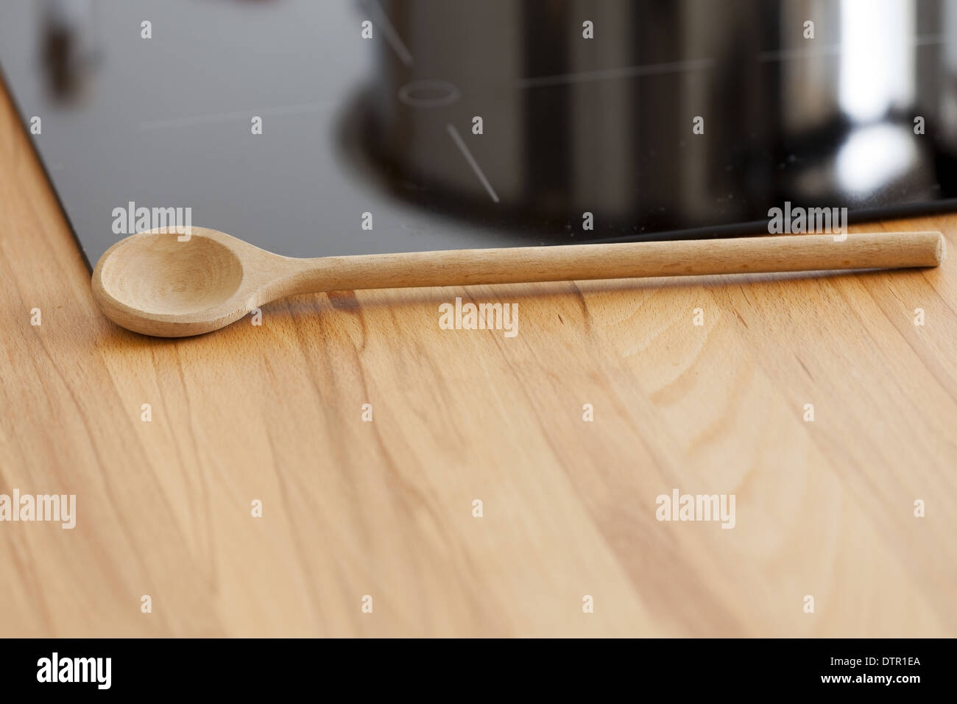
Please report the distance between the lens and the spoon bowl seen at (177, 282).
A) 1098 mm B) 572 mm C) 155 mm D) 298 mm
B) 572 mm
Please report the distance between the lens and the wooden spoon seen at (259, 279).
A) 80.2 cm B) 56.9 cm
B) 56.9 cm
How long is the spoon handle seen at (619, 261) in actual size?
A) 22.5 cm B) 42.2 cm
A) 22.5 cm
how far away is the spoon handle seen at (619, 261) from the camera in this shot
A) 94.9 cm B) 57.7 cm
B) 57.7 cm
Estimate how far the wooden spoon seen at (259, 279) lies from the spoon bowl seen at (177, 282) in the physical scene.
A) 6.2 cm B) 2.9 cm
B) 2.9 cm
